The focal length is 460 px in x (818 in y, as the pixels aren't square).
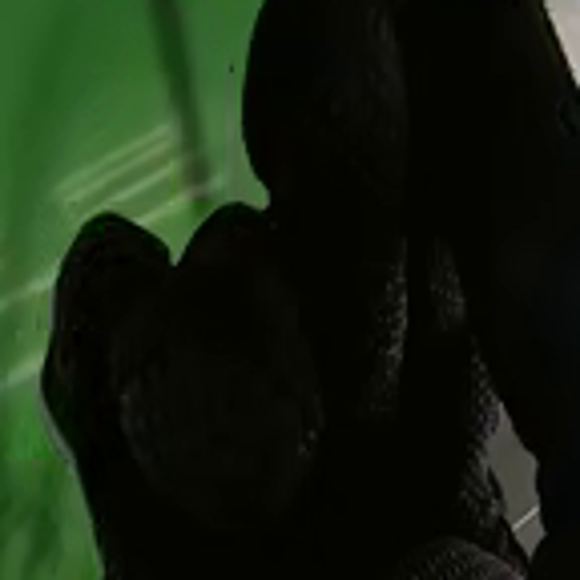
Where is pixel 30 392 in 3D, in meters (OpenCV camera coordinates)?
(-0.741, 0.164, 1.318)

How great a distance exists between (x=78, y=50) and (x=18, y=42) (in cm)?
14.3

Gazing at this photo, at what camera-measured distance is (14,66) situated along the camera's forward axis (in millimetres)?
1175

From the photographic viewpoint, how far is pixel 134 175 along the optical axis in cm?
127.9

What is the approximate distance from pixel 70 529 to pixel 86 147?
2.141ft

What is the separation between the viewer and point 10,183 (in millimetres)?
1222

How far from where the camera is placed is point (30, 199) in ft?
4.067

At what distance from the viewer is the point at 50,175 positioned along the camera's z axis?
1.243 meters

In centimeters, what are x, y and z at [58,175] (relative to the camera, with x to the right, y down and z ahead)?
(-63.0, -17.6, 124.7)

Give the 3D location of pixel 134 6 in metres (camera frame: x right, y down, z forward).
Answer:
(-0.411, -0.424, 1.200)

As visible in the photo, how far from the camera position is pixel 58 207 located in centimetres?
126.0

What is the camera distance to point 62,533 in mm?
1398

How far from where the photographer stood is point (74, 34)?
3.910 feet

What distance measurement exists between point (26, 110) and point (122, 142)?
0.243m

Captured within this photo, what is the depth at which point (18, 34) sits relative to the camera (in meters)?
1.163
